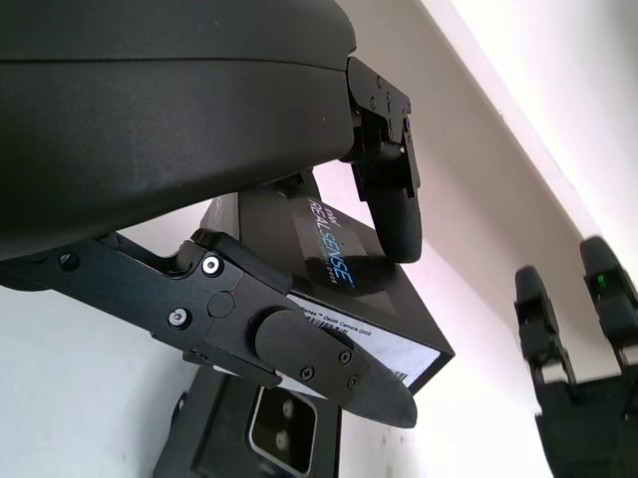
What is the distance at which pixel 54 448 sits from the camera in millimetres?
154

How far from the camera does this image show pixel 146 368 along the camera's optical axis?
198 millimetres

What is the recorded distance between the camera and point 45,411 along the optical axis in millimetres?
157

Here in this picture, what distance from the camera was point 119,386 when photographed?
0.602 ft

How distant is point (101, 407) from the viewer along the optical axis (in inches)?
6.83

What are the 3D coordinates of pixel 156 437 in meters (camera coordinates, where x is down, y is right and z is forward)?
(0.097, -0.078, 0.186)

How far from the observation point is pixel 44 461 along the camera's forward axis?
14.9cm

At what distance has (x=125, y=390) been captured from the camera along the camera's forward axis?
0.18 metres

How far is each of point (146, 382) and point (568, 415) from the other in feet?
1.04

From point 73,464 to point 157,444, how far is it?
0.123 ft

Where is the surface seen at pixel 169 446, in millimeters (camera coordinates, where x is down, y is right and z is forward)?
(100, -70, 184)

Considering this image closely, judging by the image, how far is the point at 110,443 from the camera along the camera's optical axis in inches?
6.68

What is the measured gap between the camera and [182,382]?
0.690ft

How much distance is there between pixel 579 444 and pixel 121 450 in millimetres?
315

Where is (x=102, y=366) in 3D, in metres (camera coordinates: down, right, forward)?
(0.061, -0.101, 0.182)
